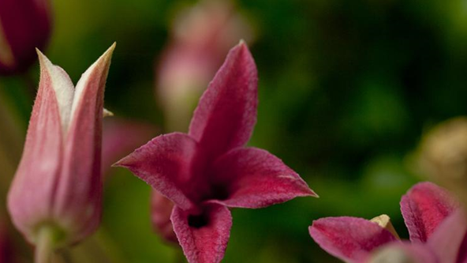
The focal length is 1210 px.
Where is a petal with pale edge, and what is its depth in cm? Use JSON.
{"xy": [42, 151], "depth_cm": 26.4}
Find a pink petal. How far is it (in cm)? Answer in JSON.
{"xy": [84, 153], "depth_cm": 26.1}
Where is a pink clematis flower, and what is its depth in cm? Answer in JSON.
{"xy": [216, 166], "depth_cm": 26.7}
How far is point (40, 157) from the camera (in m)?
0.265
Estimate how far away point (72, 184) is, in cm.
26.2
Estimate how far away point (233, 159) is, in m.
0.265
